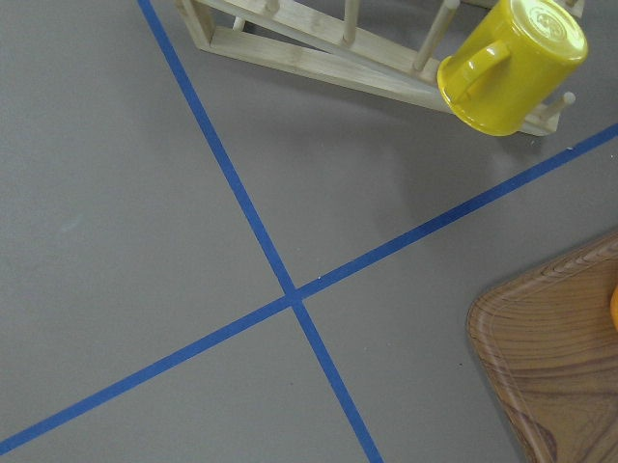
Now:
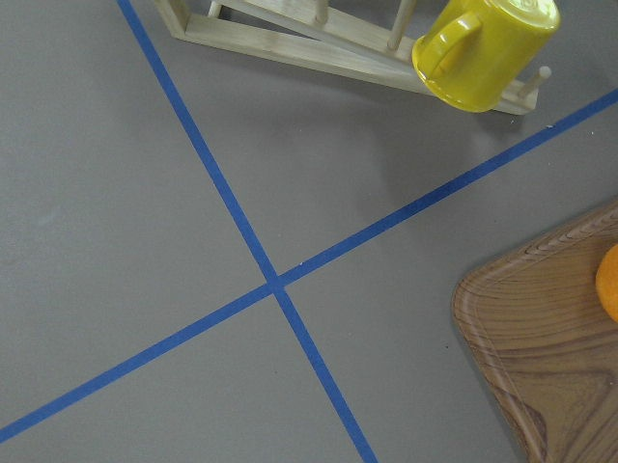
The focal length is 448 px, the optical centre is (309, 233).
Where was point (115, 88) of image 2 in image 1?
[139, 97]
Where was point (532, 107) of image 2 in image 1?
[553, 129]
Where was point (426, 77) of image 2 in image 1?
[451, 101]
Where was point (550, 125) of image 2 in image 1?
[570, 147]
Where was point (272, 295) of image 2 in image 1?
[290, 308]
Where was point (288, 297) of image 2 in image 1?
[305, 310]
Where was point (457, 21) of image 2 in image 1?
[486, 50]
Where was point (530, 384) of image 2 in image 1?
[542, 404]
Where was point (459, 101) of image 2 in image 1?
[482, 125]
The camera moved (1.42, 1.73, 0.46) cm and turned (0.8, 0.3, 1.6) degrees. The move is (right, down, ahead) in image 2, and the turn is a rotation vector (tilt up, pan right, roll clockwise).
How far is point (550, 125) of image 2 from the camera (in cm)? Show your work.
In image 1: (570, 147)
Lens distortion: small
Without the rotation = (570, 147) rotated by (-0.8, -0.3, -1.6) degrees = (564, 147)
Disparity in y = 147 - 125 = 22 px
Pixels from centre = 147 - 233 = -86 px
Depth = (focal length × move down - pixels from centre × move ahead) / disparity = (448 × 1.73 - (-86) × 0.46) / 22 = (775.04 - (-39.56)) / 22 = 814.6 / 22 = 37.0 cm
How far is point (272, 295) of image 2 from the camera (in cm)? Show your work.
In image 1: (290, 308)
Lens distortion: small
Without the rotation = (290, 308) rotated by (-0.8, -0.3, -1.6) degrees = (290, 315)
Disparity in y = 315 - 295 = 20 px
Pixels from centre = 315 - 233 = 82 px
Depth = (focal length × move down - pixels from centre × move ahead) / disparity = (448 × 1.73 - 82 × 0.46) / 20 = (775.04 - 37.72) / 20 = 737.32 / 20 = 36.9 cm
